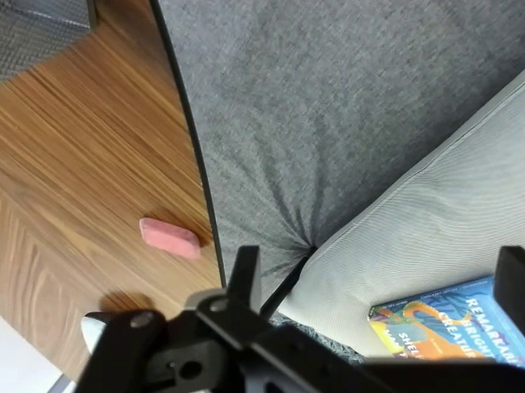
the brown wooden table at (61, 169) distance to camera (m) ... 0.35
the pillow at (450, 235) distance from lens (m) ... 0.63
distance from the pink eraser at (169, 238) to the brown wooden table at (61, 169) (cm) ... 10
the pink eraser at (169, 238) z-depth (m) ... 0.34
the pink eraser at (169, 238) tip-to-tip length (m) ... 0.05
